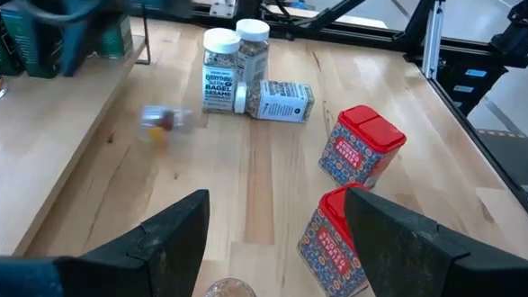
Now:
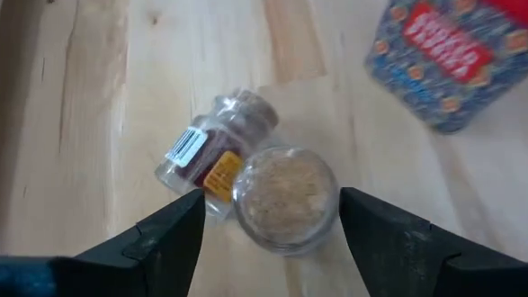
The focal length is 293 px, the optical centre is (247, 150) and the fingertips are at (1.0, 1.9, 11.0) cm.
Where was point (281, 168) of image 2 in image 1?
[232, 291]
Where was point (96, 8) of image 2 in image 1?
[140, 157]
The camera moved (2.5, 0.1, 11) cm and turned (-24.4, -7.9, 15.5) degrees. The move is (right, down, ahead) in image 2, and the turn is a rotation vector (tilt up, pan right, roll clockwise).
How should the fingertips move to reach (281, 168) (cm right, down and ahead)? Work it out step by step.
Match in image 1: (232, 291)
Lens distortion: too large to triangulate
Depth by eye ≈ 11.2 cm
Right of the camera = (x - centre x) * depth / focal length = (281 - 247) * 11.2 / 293 = 1.3 cm
Down from the camera = (y - centre y) * depth / focal length = (168 - 150) * 11.2 / 293 = 0.7 cm
From the fingertips = (right, down, depth) - fingertips = (1.3, 0.7, 11.2) - (1.0, 1.9, 11.0) = (0.3, -1.2, 0.2) cm
Would the fingertips close on that exact spot? maybe
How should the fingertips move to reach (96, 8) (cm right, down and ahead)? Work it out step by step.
Match in image 1: (140, 157)
Lens distortion: small
Corrected for the turn = (140, 157) rotated by (24.4, 7.9, -15.5) degrees = (167, 54)
Shift in x = 167 - 96 = 71 px
Pixels from centre = 167 - 247 = -80 px
Depth = (focal length * move right - pixels from centre * move ahead) / shift = (293 * 2.5 - (-80) * 11) / 71 = (732.5 - (-880)) / 71 = 1612.5 / 71 = 22.7 cm
Right of the camera ≈ -11.9 cm
Down from the camera ≈ -11.2 cm
From the fingertips = (right, down, depth) - fingertips = (-11.9, -11.2, 22.7) - (1.0, 1.9, 11.0) = (-12.9, -13.1, 11.7) cm
Would the fingertips close on that exact spot? no
